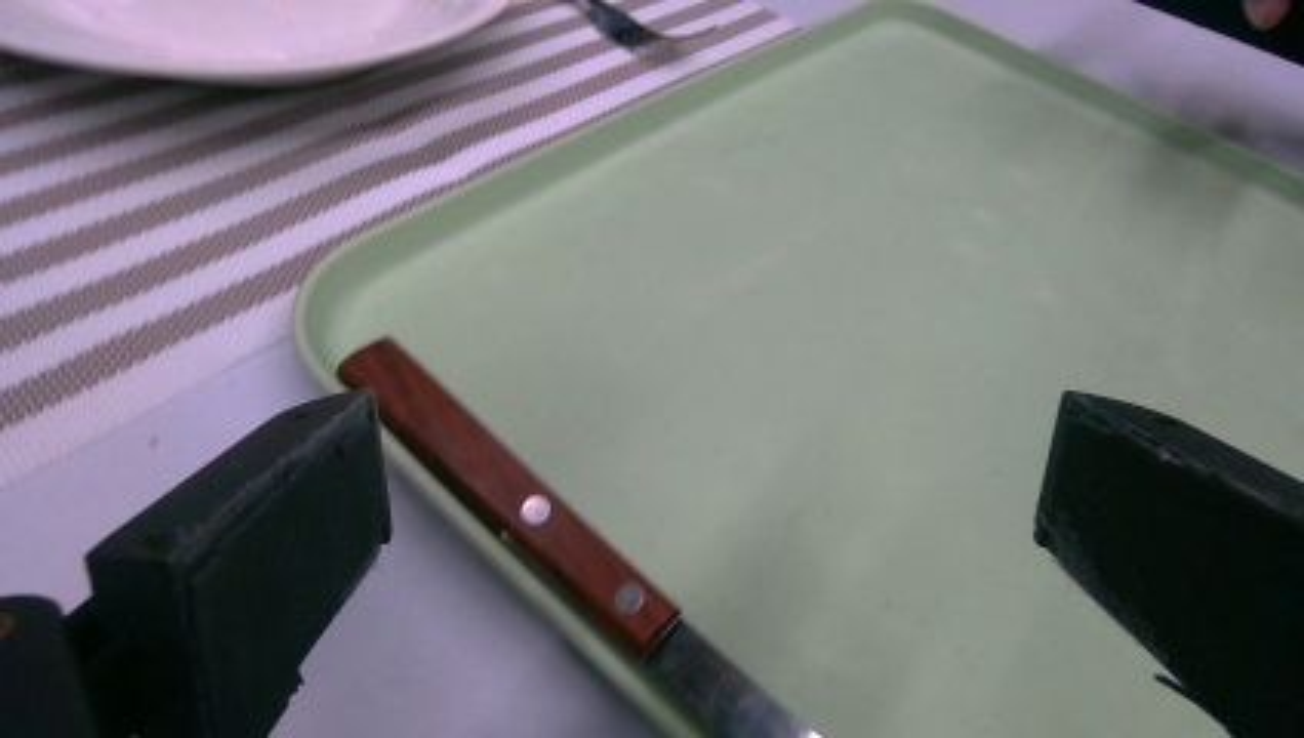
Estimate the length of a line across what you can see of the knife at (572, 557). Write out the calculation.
Physical span ≈ 1.3 cm
Edge pixels: (551, 581), (595, 533)
Span in the image = √((595 − 551)² + (581 − 533)²) = 65 px
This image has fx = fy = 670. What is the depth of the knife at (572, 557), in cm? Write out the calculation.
Distance from the camera = focal length × physical span / span in the image = 670 × 1.3 / 65 = 13.4 cm
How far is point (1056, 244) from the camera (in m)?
0.261
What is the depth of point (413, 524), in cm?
15.1
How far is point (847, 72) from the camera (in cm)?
32.6
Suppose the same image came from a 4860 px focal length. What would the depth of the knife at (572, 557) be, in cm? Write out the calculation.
Distance from the camera = focal length × physical span / span in the image = 4860 × 1.3 / 65 = 97.2 cm
